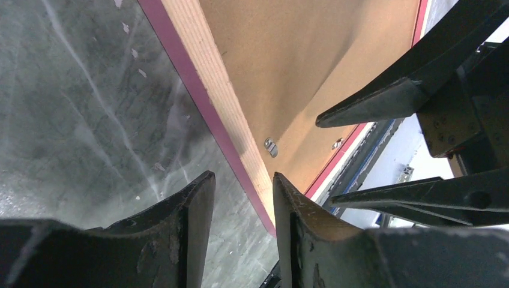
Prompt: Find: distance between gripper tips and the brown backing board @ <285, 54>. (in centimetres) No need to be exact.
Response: 8

